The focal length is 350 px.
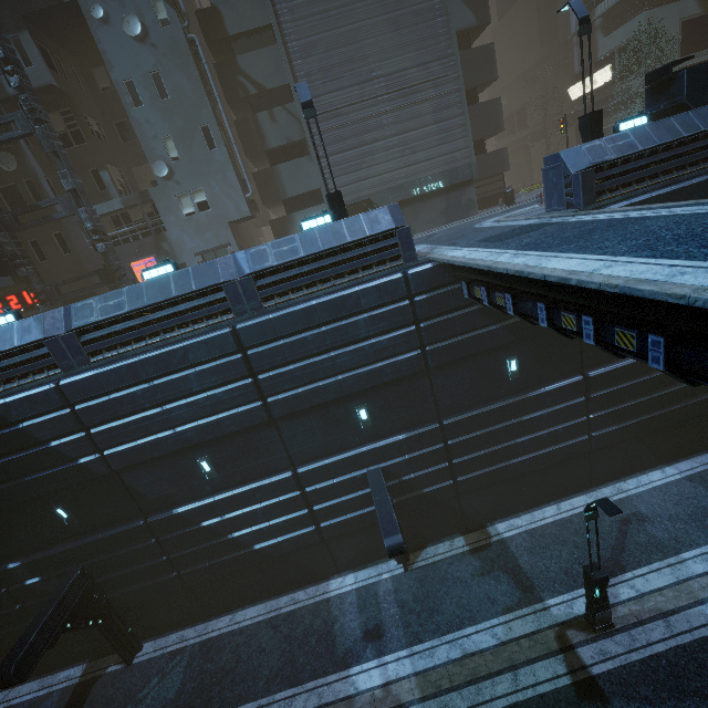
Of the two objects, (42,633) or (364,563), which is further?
(364,563)

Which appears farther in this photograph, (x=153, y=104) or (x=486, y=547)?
(x=153, y=104)

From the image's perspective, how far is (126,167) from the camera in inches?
958

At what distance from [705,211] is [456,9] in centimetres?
2307

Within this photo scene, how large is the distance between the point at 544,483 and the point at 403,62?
74.6ft

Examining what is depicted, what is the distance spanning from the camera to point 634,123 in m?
13.1

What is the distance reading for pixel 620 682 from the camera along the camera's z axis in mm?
10062

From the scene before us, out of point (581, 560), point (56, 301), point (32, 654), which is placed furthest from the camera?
point (56, 301)

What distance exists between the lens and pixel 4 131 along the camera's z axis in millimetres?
19391

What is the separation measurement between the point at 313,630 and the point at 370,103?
84.0 feet

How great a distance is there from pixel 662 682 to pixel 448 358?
423 inches

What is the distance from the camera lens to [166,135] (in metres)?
20.3

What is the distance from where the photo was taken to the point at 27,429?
465 inches

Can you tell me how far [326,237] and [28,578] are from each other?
17215mm

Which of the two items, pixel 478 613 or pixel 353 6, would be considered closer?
pixel 478 613

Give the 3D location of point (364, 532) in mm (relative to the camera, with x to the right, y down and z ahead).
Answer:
(451, 7669, 15195)

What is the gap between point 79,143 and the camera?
21250 millimetres

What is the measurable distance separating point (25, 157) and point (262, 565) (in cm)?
2514

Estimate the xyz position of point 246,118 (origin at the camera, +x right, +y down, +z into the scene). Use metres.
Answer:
(-6.65, -14.48, 21.81)

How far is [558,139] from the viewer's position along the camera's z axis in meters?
39.7

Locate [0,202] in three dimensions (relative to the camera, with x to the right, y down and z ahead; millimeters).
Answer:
(-20281, -8665, 20312)

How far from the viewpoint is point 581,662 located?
10.7 meters

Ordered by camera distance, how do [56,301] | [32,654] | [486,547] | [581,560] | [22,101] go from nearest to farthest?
[32,654] < [581,560] < [486,547] < [22,101] < [56,301]
